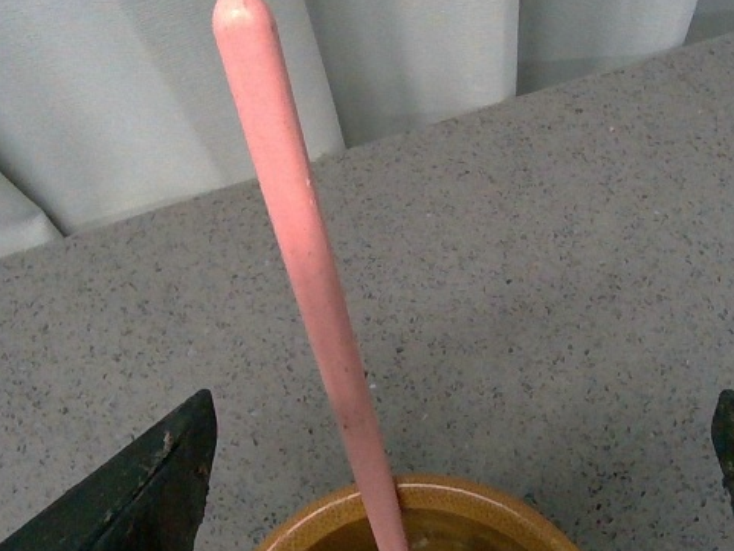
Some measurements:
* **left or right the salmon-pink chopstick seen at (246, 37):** Left.
